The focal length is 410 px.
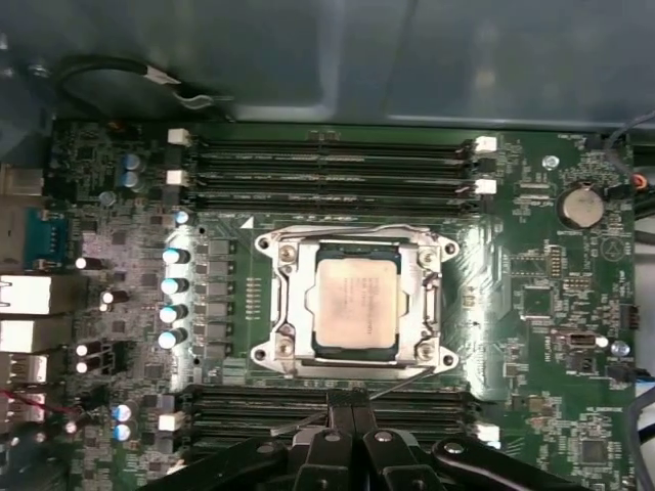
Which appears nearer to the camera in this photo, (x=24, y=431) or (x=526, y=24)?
(x=526, y=24)

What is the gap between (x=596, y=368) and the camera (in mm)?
203

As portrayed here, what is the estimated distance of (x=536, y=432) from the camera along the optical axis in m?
0.202

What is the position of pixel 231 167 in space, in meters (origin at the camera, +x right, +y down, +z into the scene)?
(-0.047, -0.042, 0.205)

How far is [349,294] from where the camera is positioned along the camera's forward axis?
19.7 centimetres

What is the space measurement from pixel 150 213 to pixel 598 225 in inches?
9.03

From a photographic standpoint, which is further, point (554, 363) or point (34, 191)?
point (554, 363)

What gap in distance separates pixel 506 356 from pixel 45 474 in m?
0.231

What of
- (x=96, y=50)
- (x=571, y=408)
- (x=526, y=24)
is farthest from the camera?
(x=571, y=408)

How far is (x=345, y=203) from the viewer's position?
0.205 m

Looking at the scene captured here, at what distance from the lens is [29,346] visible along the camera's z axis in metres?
0.176

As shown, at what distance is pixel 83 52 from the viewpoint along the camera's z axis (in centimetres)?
15.0

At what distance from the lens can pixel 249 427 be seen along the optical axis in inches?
7.82

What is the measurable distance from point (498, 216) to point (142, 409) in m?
0.205

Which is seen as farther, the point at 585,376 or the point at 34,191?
the point at 585,376

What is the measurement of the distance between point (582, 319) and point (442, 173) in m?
0.103

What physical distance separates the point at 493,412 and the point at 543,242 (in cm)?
8.8

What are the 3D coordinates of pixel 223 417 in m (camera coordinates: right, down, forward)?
(-0.050, 0.083, 0.199)

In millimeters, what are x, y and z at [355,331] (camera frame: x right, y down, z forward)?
(15, 40, 196)

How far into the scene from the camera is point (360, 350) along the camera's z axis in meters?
0.199

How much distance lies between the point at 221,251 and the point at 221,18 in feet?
0.339

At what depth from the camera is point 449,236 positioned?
207 mm

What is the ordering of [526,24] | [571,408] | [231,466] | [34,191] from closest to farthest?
[231,466]
[526,24]
[34,191]
[571,408]
